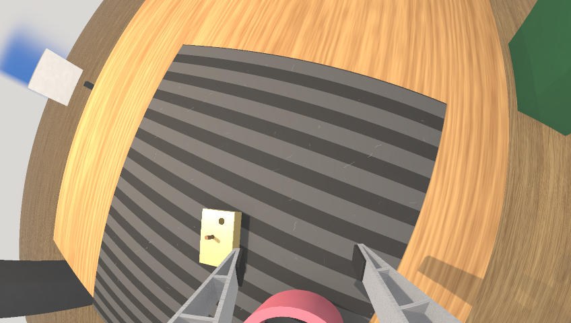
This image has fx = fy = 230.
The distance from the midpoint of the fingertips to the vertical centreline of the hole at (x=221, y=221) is 9.9cm.
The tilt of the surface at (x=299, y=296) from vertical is 0 deg.
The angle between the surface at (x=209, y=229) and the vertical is 90 deg.
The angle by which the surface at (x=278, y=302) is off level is 90 deg.
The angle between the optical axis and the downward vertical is 19 deg.
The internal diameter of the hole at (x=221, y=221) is 0.8cm.
